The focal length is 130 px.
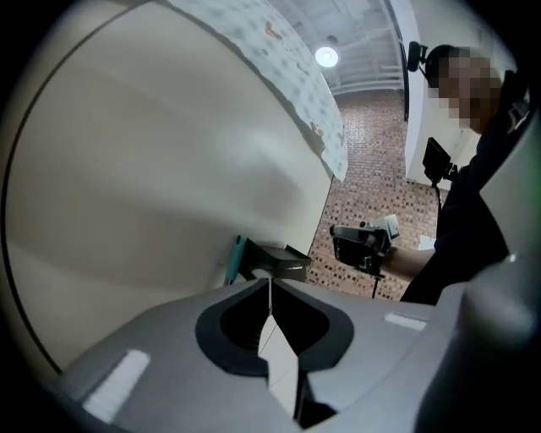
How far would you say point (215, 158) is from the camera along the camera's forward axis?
0.654 feet

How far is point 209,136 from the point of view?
18.2 centimetres

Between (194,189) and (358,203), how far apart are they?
7.689 feet

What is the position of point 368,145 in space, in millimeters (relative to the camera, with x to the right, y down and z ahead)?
(1917, -1399, 1981)

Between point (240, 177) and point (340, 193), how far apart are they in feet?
7.600

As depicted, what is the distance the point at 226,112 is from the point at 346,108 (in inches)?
155.82

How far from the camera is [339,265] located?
1801mm

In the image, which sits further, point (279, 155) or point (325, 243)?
point (325, 243)

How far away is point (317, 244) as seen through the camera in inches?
83.12

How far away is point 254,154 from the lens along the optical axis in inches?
9.97

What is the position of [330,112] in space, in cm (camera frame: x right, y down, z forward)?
(26.1, -45.4, 43.9)

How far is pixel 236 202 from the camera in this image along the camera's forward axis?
0.803 ft

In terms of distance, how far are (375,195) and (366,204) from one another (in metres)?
0.220

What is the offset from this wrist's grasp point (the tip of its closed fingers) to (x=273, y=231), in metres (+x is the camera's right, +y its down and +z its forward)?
(-0.002, -0.011, 0.230)

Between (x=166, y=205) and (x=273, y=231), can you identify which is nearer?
(x=166, y=205)

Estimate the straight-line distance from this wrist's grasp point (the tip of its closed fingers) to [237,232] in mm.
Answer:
170

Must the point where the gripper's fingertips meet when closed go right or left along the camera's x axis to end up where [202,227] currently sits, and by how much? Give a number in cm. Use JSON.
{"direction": "left", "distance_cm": 12.8}

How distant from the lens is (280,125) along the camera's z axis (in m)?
0.287

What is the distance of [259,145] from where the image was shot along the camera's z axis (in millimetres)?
258

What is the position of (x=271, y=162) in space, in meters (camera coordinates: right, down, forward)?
(0.001, -0.126, 0.291)

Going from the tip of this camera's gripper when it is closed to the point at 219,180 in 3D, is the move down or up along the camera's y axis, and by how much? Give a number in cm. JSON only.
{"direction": "up", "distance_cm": 11.5}

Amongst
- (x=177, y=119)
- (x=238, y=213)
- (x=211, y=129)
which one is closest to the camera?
(x=177, y=119)

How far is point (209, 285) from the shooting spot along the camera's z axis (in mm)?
232

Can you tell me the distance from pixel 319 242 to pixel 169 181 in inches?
88.09

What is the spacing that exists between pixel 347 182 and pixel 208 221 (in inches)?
98.05

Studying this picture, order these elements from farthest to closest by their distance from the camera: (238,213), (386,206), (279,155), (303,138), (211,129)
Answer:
(386,206), (303,138), (279,155), (238,213), (211,129)

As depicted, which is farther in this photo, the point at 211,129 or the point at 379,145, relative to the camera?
the point at 379,145
